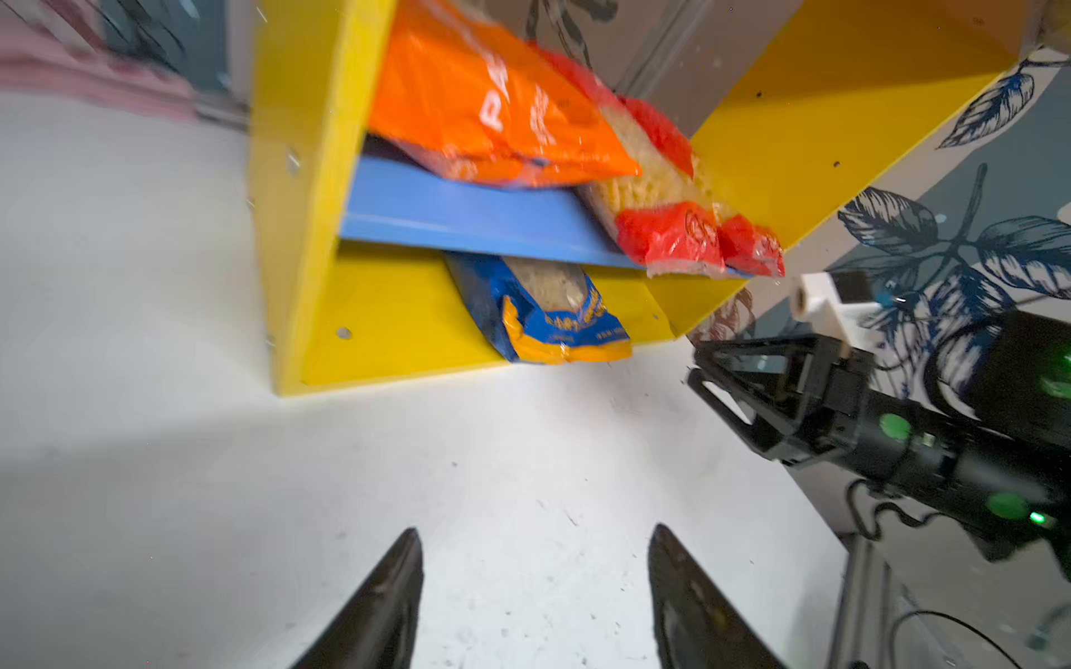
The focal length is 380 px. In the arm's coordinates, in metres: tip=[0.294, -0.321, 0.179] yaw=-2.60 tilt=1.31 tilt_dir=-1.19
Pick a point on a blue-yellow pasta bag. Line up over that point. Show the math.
Blue-yellow pasta bag: at (533, 303)
Where the gripper would land: (366, 648)
Offset right in the image ≈ 0.053 m
Offset up in the image ≈ 0.201 m
Image right, in the arm's axes = (cos(yaw), sin(yaw)) = (cos(-2.60), sin(-2.60)) = (-0.857, -0.516)
Image up, in the arm's axes = (-sin(yaw), cos(yaw)) = (0.516, -0.857)
Move = offset right × image right + offset up × image up = 0.053 × (-0.857, -0.516) + 0.201 × (0.516, -0.857) = (0.058, -0.200) m
Target = tip + move = (0.294, -0.321) + (0.058, -0.200) = (0.352, -0.521) m
Length of the move = √(0.058² + (-0.200)²) = 0.208 m
Lined up before moving (within 0.02 m)? 0.208 ≥ 0.02, so no
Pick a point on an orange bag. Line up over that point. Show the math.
Orange bag: at (474, 105)
Where the gripper would land: (366, 648)
Offset right in the image ≈ -0.046 m (measured parallel to the ground, though from here the point appears right of the landing spot)
Offset up in the image ≈ 0.169 m
Image right, in the arm's axes = (cos(yaw), sin(yaw)) = (cos(-2.60), sin(-2.60)) = (-0.857, -0.516)
Image up, in the arm's axes = (-sin(yaw), cos(yaw)) = (0.516, -0.857)
Move = offset right × image right + offset up × image up = -0.046 × (-0.857, -0.516) + 0.169 × (0.516, -0.857) = (0.127, -0.121) m
Target = tip + move = (0.294, -0.321) + (0.127, -0.121) = (0.421, -0.442) m
Length of the move = √(0.127² + (-0.121)²) = 0.175 m
Lined up before moving (within 0.02 m)? 0.175 ≥ 0.02, so no
